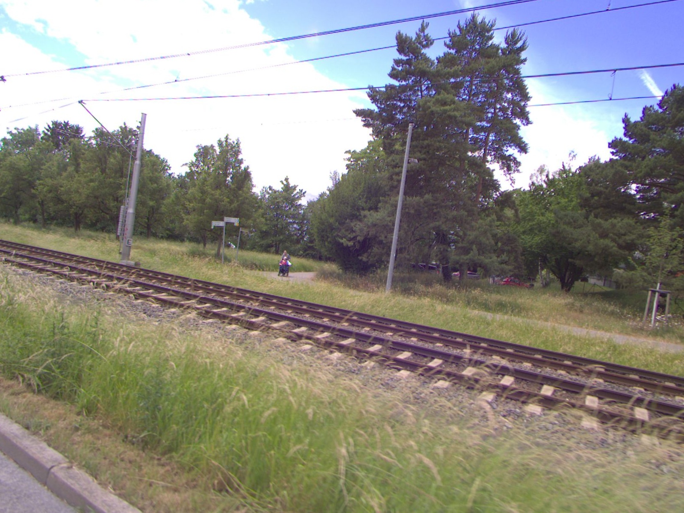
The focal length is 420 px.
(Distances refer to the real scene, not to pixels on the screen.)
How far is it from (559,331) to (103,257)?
961 inches

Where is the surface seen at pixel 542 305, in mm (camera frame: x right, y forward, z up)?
(9548, 19548, -2247)

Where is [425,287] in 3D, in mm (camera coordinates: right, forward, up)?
(4699, 23389, -1696)

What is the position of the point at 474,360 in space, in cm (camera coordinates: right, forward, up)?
(245, 766, -185)

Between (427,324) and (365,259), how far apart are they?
9.73m

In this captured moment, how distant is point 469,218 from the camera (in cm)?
2344

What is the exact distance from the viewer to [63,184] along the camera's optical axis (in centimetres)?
4108

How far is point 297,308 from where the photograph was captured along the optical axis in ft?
40.5

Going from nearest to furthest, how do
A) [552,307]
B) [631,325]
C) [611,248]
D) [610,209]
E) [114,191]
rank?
[631,325], [552,307], [611,248], [610,209], [114,191]

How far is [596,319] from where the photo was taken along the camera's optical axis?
62.7ft

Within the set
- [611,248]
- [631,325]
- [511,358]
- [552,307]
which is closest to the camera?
[511,358]

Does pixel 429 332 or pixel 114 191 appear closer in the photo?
pixel 429 332

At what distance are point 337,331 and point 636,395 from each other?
224 inches

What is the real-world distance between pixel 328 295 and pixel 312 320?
726cm

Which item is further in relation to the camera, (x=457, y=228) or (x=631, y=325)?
(x=457, y=228)

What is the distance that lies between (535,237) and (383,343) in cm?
3308

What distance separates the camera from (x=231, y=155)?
32.9m

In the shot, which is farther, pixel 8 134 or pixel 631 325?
pixel 8 134

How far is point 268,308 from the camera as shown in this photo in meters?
12.6

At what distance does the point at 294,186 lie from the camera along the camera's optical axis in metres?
66.5

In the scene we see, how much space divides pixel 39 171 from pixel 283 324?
43.4 metres

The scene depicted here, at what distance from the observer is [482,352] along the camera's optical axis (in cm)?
930

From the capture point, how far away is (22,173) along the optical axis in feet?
150
